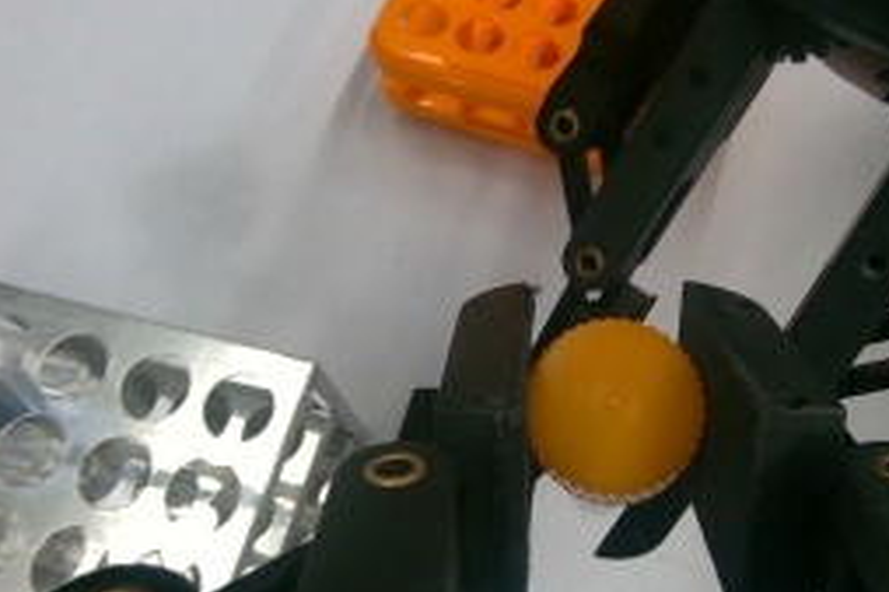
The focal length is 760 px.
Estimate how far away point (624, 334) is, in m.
0.09
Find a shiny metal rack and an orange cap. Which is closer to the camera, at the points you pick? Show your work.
Shiny metal rack: at (57, 457), depth ~ 19.3 cm
Orange cap: at (617, 411), depth ~ 8.8 cm
Comparison: 8.8 < 19.3
Closer: orange cap
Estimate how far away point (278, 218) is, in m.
0.30
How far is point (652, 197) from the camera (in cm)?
13.5
